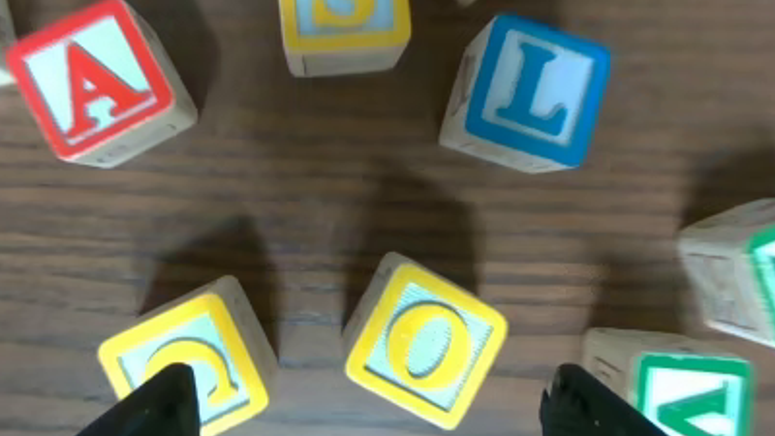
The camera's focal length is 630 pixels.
- If the photo were rotated 180 degrees, which side of the yellow block at 425,332 would the red-framed cube at 111,103 be on, right or left?
- Right.
- A crop window is centered on the yellow block at 425,332. To re-center it on the red-framed cube at 111,103, which way should it slide, left or right?
- Left.
